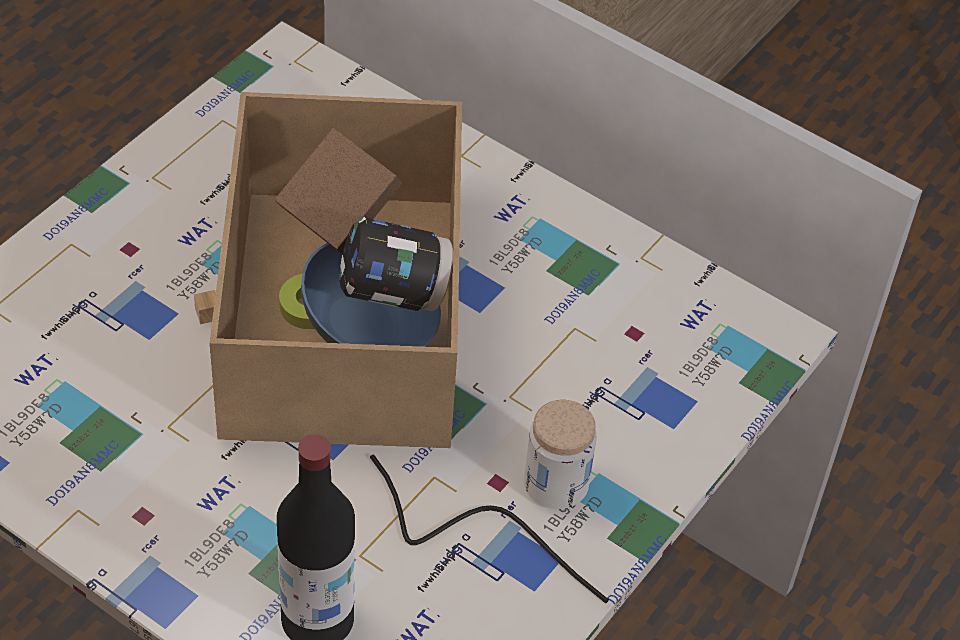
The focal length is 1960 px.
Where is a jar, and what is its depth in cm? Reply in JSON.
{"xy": [560, 454], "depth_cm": 207.4}
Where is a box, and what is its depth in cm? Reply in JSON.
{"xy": [337, 189], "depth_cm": 220.6}
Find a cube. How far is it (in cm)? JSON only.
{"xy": [205, 306], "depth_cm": 227.8}
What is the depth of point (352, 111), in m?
2.316
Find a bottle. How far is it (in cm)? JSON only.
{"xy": [316, 550], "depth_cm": 188.3}
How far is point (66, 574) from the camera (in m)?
2.075
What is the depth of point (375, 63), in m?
2.743
